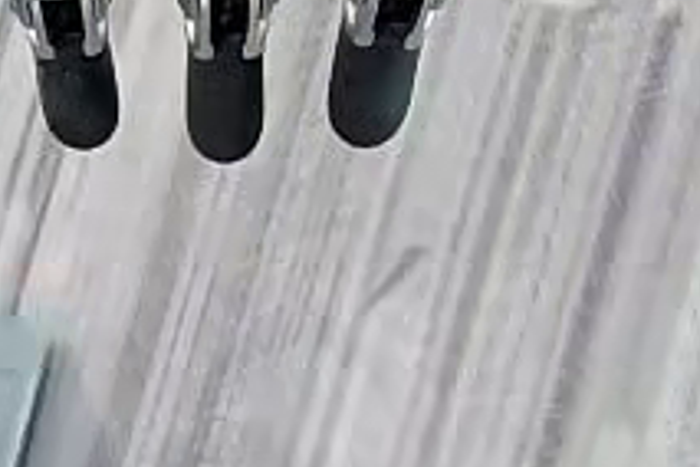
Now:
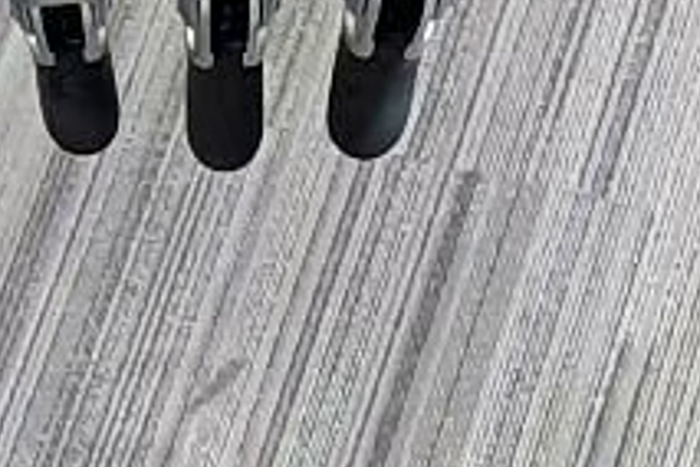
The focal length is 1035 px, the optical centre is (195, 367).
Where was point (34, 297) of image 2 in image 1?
[201, 197]
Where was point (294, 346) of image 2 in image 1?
[480, 226]
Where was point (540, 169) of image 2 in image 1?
out of view
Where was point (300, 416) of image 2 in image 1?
[492, 299]
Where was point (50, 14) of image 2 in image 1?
on the gripper
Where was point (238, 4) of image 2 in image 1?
on the gripper
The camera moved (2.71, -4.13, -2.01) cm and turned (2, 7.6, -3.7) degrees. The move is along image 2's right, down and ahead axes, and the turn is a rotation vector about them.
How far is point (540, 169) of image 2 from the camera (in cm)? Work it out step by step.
Match in image 1: out of view, so can't triangulate
Depth by eye ≈ 63.5 cm
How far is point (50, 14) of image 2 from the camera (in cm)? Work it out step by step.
Match in image 1: it moves with the camera, so can't triangulate
Depth by eye ≈ 15.3 cm
